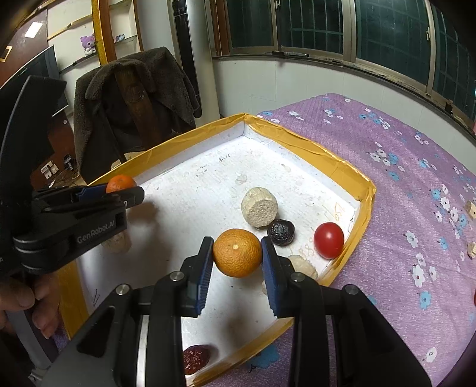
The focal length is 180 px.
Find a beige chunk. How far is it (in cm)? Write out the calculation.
Location: (258, 204)
Endpoints: (245, 220), (272, 194)
Span in the image = sqrt((272 - 245)**2 + (220 - 194)**2) = 37 px
True span ~ 3.1 cm
Depth = focal length * true span / span in the image = 180 * 3.1 / 37 = 15.1 cm
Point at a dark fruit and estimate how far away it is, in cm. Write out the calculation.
Location: (280, 230)
Endpoints: (266, 229), (293, 235)
Span in the image = sqrt((293 - 266)**2 + (235 - 229)**2) = 28 px
True span ~ 2.4 cm
Depth = focal length * true span / span in the image = 180 * 2.4 / 28 = 15.4 cm
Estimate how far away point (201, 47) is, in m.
1.22
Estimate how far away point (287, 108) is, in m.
0.38
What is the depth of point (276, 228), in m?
0.15
